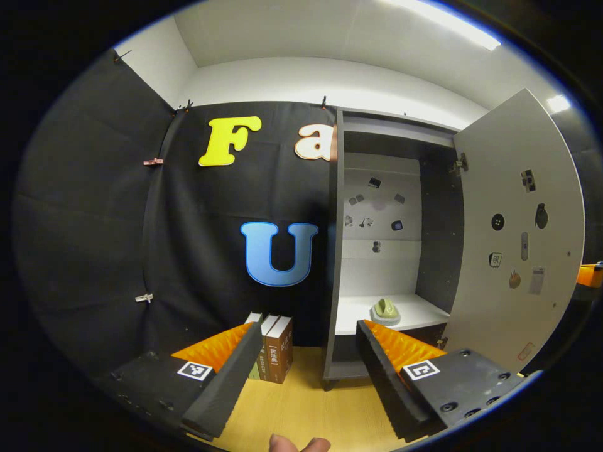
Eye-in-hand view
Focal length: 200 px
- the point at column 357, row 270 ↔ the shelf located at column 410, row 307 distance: 10.0 inches
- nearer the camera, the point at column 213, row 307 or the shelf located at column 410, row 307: the shelf located at column 410, row 307
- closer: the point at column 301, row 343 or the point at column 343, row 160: the point at column 343, row 160
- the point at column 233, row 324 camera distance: 32.0 inches
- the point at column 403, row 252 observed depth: 27.9 inches
